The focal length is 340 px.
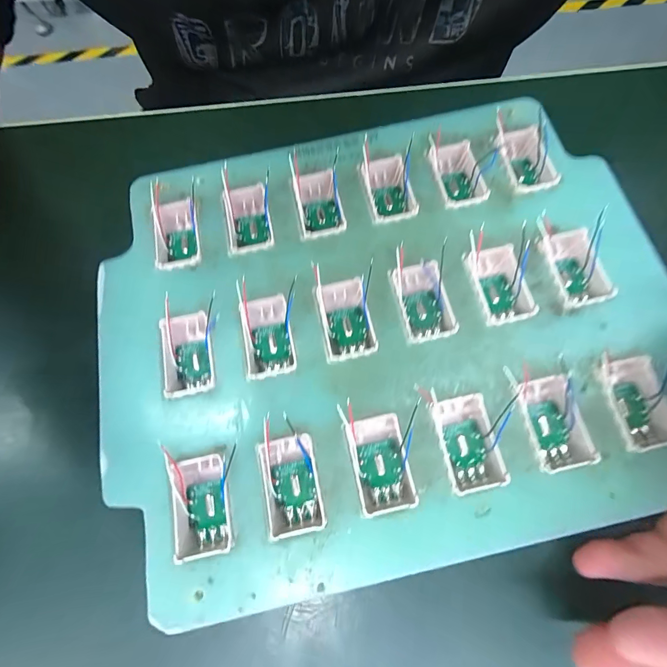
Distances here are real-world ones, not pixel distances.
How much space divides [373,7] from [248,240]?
14.5 cm

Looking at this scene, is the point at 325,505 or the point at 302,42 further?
the point at 302,42

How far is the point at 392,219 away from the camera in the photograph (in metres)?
0.151

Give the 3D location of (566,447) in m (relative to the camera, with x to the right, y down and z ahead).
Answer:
(0.087, 0.042, 0.127)

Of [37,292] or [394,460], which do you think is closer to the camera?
[394,460]

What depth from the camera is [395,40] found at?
20.2 centimetres

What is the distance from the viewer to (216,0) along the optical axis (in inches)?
7.06

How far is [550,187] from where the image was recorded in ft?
0.485

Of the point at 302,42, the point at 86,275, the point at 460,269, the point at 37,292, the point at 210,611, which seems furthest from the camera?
the point at 86,275

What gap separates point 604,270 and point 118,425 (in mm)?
199

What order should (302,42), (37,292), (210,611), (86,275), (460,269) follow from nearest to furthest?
1. (210,611)
2. (460,269)
3. (302,42)
4. (37,292)
5. (86,275)

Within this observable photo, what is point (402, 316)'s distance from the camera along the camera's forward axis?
13.8 centimetres

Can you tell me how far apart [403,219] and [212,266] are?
8.5cm

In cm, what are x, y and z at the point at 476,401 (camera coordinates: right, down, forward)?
(5.3, 2.5, 12.7)

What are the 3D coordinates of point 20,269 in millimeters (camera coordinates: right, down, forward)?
(-197, -40, 221)

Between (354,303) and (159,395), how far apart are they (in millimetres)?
86

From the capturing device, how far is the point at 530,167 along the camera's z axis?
16.0cm

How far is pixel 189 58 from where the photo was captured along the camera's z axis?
0.210m

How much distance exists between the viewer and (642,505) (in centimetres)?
11.4

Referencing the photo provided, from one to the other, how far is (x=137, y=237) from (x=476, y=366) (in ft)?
0.508

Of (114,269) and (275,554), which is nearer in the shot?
(275,554)

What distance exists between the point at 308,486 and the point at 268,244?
99mm

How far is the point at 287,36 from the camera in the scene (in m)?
0.196
